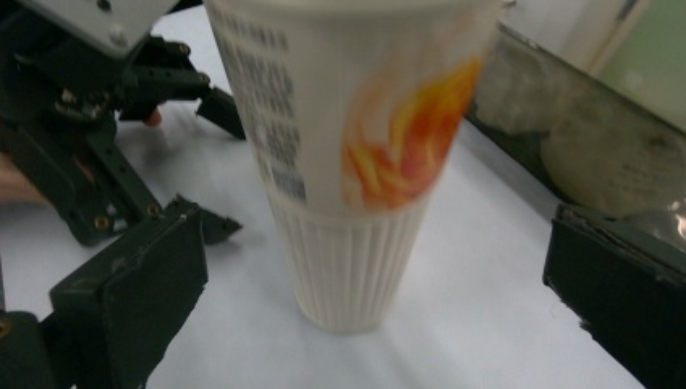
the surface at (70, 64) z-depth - 14 centimetres
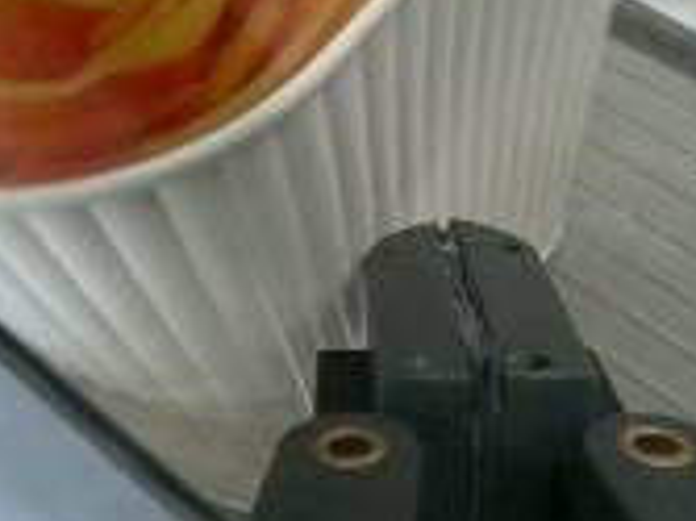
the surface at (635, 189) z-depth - 19 centimetres
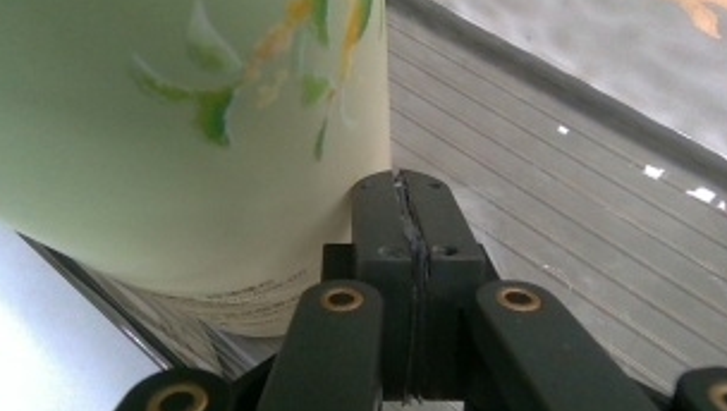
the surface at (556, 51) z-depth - 19 centimetres
